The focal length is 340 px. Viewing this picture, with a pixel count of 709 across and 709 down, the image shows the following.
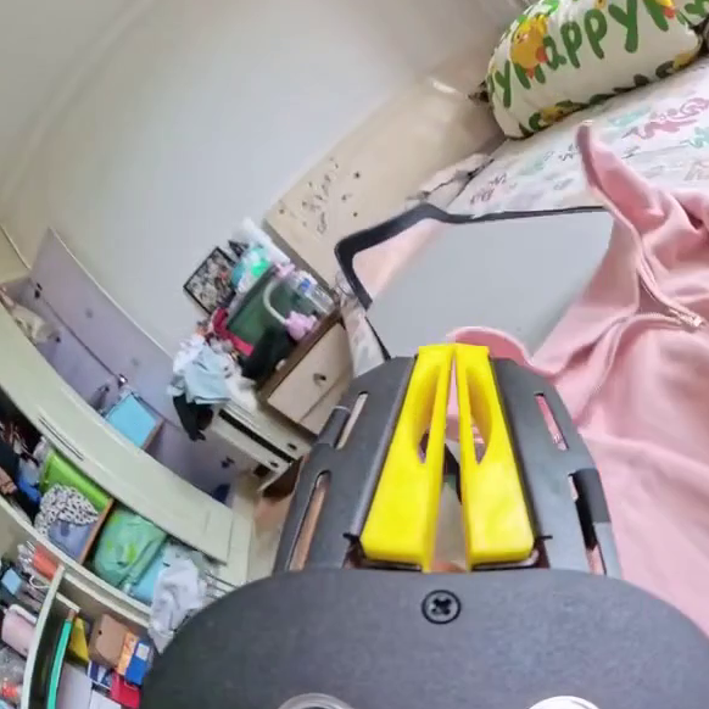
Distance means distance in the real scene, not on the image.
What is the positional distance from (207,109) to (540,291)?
2.300 m

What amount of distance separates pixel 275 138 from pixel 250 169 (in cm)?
24.5

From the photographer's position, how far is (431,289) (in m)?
0.899

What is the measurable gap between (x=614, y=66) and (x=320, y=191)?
1.653 meters

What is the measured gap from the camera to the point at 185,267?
210.4 centimetres

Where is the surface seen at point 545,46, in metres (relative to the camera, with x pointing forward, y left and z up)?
(0.883, -0.681, 1.279)

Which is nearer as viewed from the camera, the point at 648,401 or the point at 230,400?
the point at 648,401

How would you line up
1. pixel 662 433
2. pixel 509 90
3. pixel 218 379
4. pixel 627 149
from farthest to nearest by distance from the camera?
pixel 218 379
pixel 509 90
pixel 627 149
pixel 662 433

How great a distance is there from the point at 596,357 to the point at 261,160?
2.177m

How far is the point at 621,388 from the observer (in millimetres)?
240

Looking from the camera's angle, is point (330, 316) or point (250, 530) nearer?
point (330, 316)

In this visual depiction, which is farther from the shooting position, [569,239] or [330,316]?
[330,316]

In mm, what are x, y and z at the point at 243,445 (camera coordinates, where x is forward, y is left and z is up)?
(1899, 646, -505)

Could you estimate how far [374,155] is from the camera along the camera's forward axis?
184.1 centimetres

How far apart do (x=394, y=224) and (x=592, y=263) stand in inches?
45.17

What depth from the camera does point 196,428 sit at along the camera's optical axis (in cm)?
175.2

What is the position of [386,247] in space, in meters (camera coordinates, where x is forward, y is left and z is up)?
(1.437, -0.128, 0.460)

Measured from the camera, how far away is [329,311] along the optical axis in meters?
1.698

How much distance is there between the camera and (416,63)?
165.5 cm

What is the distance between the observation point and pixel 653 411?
20.3 cm

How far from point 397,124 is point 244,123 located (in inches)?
37.64

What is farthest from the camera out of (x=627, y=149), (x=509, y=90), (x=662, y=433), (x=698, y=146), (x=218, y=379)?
(x=218, y=379)

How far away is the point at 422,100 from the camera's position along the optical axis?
67.58 inches
